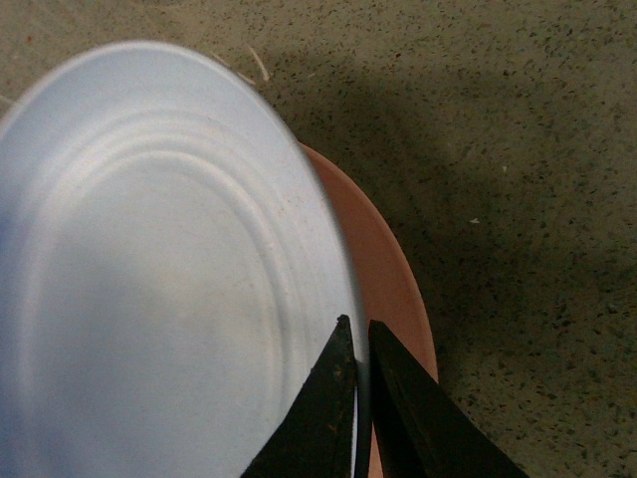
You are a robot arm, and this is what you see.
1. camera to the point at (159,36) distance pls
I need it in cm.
26 cm
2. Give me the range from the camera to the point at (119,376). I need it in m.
0.15 m
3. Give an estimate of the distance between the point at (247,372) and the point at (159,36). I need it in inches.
9 in
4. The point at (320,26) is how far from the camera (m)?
0.21 m
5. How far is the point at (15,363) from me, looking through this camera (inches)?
7 in
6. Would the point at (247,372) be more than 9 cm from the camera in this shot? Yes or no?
yes
